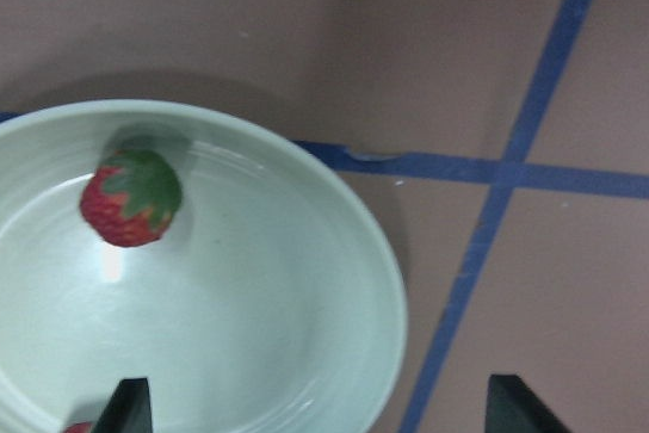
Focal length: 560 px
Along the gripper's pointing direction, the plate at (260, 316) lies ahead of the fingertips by 3 in.
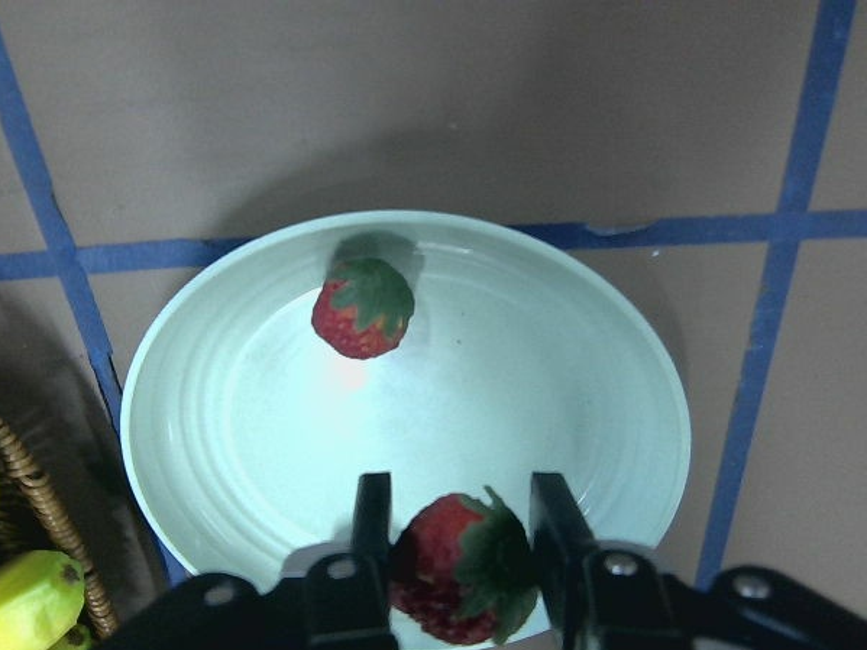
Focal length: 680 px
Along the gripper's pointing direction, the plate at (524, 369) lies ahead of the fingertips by 3 in.
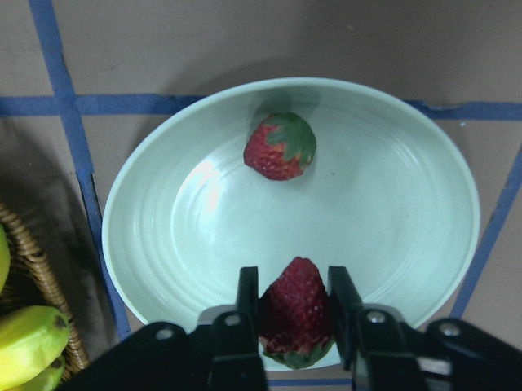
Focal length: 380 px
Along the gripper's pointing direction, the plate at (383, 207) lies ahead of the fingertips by 2 in.
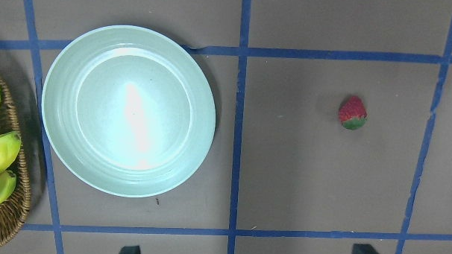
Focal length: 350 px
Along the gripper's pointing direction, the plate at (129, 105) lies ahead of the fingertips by 11 in.
